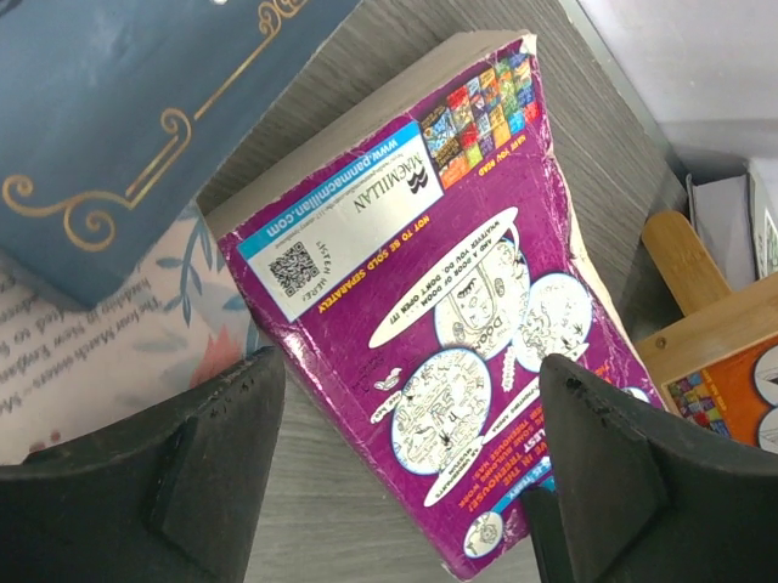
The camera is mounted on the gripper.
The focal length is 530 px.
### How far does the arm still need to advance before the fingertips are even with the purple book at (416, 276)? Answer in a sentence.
In the gripper's forward direction, the gap from the tips to the purple book at (416, 276) measures 0.037 meters.

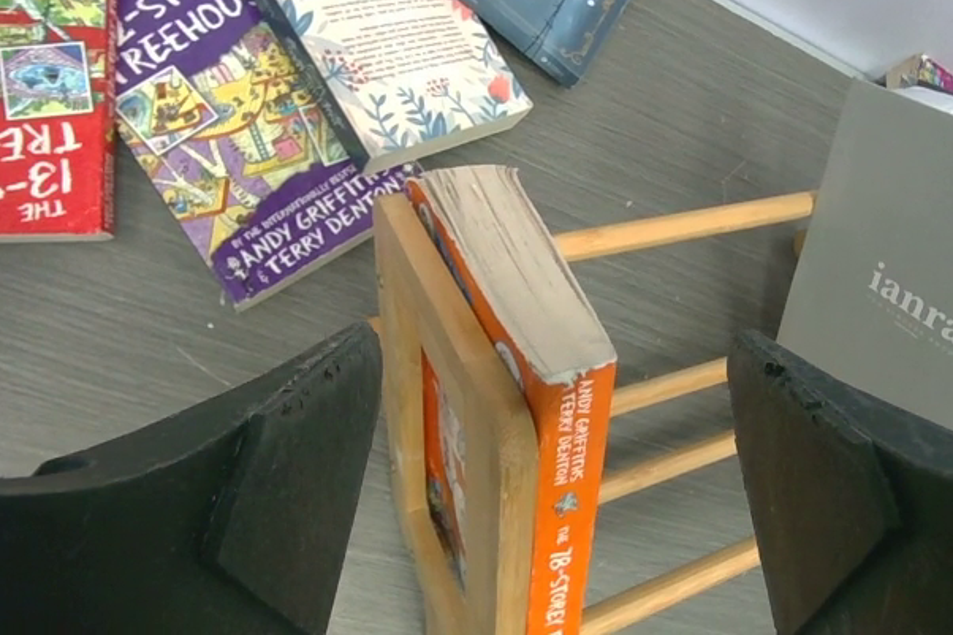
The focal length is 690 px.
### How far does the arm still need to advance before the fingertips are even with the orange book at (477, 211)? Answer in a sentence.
In the gripper's forward direction, the gap from the tips to the orange book at (477, 211) measures 0.089 meters.

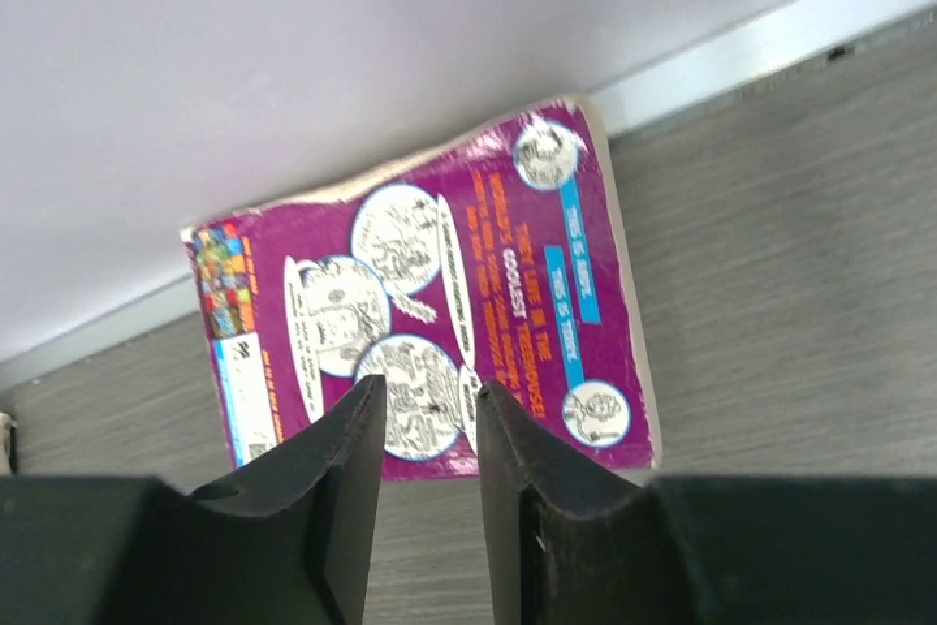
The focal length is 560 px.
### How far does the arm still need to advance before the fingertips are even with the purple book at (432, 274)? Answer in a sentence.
In the gripper's forward direction, the gap from the tips to the purple book at (432, 274) measures 0.070 meters.

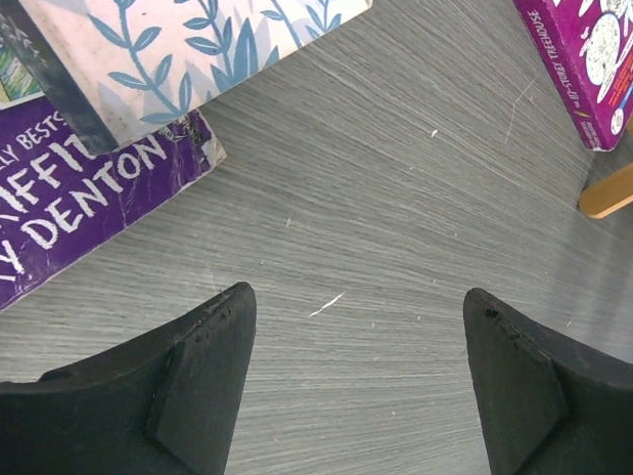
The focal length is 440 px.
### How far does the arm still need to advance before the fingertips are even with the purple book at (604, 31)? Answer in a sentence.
In the gripper's forward direction, the gap from the tips to the purple book at (604, 31) measures 0.252 meters.

